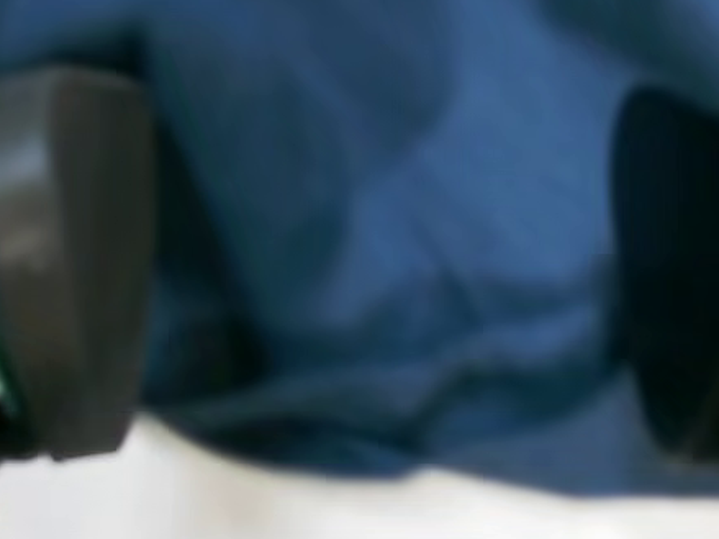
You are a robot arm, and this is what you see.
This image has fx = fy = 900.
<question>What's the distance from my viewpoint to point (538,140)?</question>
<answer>12.5 cm</answer>
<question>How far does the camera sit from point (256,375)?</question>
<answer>13.0 cm</answer>
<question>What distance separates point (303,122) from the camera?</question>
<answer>12.4 cm</answer>
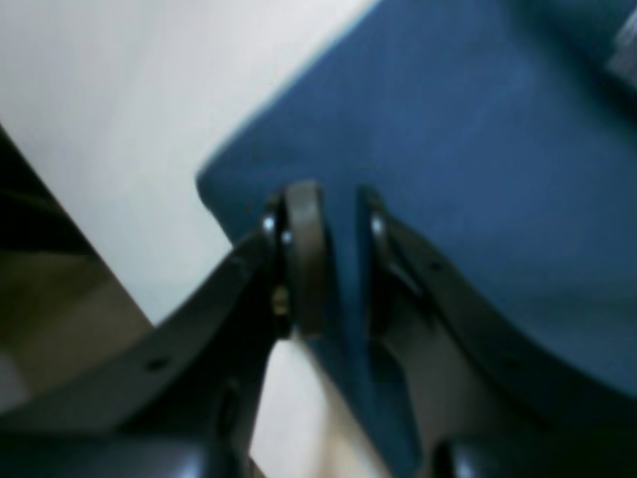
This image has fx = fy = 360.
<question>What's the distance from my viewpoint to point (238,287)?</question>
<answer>7.9 cm</answer>
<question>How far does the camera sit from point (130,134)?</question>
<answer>22.1 cm</answer>
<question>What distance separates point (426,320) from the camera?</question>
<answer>7.5 cm</answer>
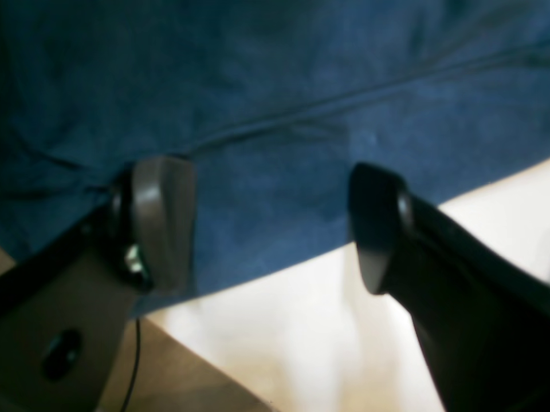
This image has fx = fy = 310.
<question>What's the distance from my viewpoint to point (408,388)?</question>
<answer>16.1 cm</answer>
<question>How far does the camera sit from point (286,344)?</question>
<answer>15.0 cm</answer>
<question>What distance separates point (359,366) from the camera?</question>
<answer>15.5 cm</answer>
